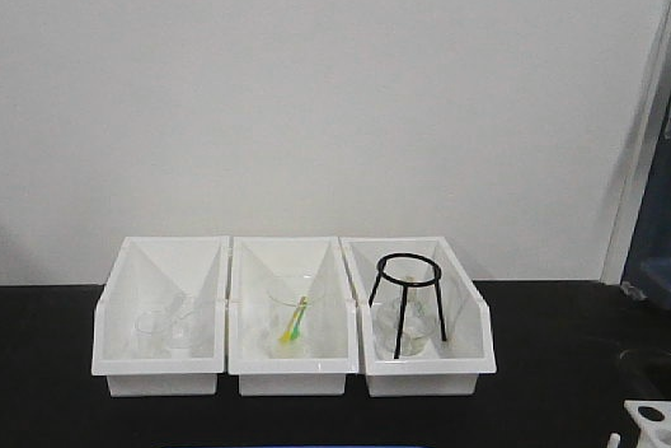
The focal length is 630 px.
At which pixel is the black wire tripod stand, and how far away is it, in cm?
(380, 266), 92.1 cm
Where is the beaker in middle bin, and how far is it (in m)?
(292, 302), 0.938 m
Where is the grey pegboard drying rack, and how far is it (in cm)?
(652, 271), 96.4 cm
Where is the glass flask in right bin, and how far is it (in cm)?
(416, 336), 86.3 cm
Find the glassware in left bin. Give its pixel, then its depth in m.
(170, 332), 0.876 m
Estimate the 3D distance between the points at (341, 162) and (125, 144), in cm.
32.0
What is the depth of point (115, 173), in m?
0.933
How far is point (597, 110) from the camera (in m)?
0.915
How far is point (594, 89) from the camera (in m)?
0.903
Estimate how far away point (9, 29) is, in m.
0.857
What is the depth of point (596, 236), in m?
0.997
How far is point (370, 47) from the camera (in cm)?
87.1
